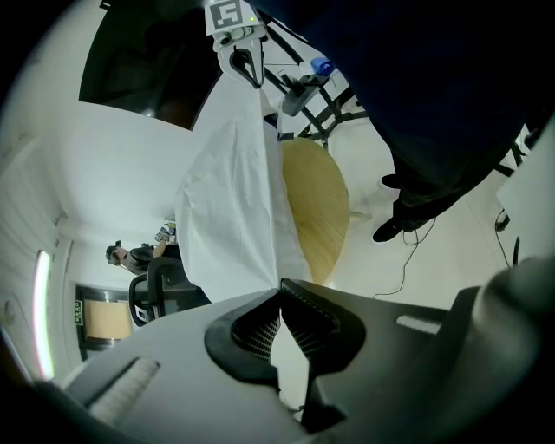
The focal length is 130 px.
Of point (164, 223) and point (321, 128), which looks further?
point (164, 223)

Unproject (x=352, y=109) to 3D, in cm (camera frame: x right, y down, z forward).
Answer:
(66.5, -100.0, 90.7)

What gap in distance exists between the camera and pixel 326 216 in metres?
0.28

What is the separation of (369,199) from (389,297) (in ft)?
2.16

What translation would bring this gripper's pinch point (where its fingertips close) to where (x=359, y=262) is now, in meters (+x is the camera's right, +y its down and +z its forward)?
(0.530, 0.248, 0.677)

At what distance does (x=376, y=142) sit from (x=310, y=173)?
0.90 meters

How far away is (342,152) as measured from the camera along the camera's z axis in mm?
970

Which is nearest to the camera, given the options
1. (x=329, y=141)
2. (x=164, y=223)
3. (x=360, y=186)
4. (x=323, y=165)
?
(x=323, y=165)

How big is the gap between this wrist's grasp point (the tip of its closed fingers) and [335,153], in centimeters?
118.4

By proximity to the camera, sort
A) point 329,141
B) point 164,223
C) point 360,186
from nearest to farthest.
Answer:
1. point 360,186
2. point 329,141
3. point 164,223

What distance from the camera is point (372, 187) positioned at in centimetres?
79.2

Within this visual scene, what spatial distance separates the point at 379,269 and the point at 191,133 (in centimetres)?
171.9

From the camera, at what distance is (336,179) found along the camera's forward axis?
27.9cm

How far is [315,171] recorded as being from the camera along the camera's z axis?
32.2 cm

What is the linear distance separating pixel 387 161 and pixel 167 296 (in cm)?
333.2

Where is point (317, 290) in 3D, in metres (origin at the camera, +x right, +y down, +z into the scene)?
(0.026, 0.051, 0.083)

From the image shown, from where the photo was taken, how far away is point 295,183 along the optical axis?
363 millimetres

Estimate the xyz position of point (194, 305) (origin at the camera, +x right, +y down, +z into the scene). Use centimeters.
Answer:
(-156.2, 160.6, 188.1)

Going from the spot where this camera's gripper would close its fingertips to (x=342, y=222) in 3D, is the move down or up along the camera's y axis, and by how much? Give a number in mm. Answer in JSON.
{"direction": "up", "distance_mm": 44}

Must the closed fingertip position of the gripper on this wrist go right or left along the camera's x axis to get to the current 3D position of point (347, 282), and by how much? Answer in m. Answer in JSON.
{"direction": "right", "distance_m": 0.468}

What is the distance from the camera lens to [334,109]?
0.85 meters

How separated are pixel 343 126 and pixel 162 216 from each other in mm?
2323

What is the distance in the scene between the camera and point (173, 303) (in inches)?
65.19

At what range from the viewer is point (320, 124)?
91.8cm

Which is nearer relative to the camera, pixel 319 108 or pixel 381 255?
pixel 381 255

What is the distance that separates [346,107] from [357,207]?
985 millimetres
